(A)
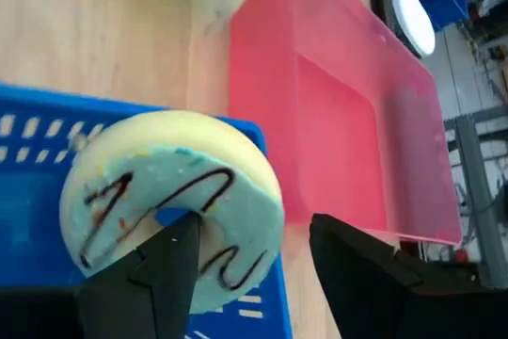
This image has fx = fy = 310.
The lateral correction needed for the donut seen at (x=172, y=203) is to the left.
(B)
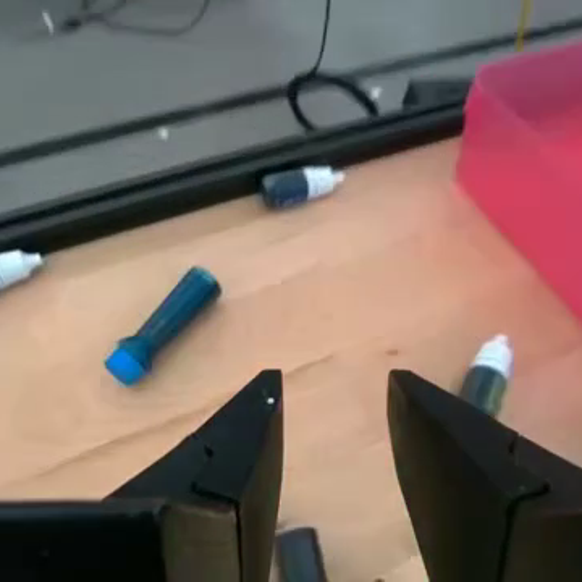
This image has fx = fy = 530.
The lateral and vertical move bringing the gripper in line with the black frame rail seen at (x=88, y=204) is 11.9 cm left and 0.5 cm up.
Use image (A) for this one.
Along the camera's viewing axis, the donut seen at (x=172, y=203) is 10.0 cm out.
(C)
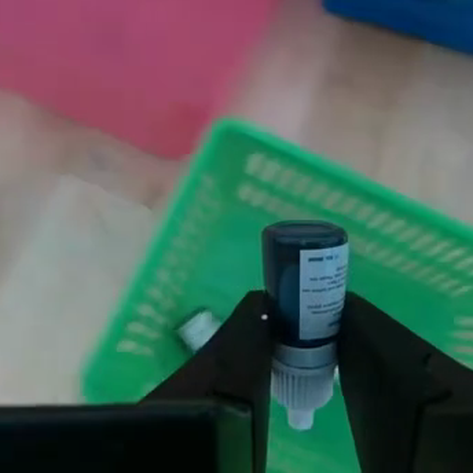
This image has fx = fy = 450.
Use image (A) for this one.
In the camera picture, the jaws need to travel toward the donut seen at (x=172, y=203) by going up.
